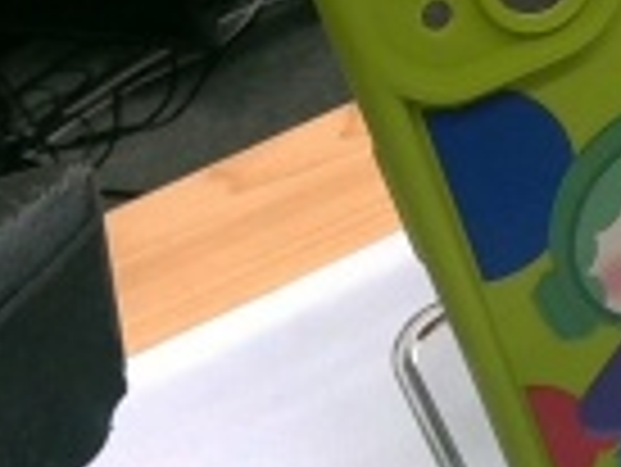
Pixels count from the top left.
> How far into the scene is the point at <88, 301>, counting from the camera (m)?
The camera is 0.095 metres from the point at <88, 301>.
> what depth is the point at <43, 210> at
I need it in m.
I'd estimate 0.090 metres.
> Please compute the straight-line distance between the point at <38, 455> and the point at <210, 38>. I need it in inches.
I'd say 62.4 inches.
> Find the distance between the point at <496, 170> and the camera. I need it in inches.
The point at <496, 170> sits about 5.6 inches away.
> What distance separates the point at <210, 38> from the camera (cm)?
Roughly 163.1 centimetres.
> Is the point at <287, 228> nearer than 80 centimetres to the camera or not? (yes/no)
yes
